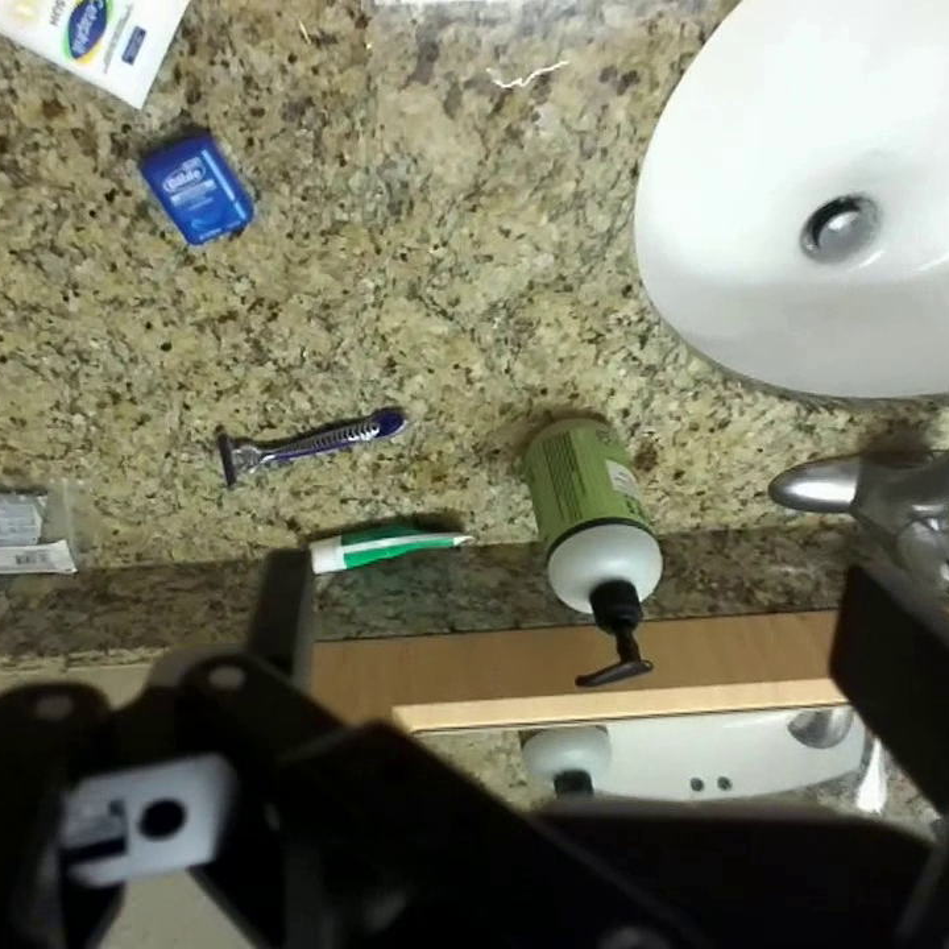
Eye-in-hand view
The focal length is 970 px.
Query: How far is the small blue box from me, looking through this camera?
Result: approx. 50.2 centimeters
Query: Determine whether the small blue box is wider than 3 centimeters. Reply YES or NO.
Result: YES
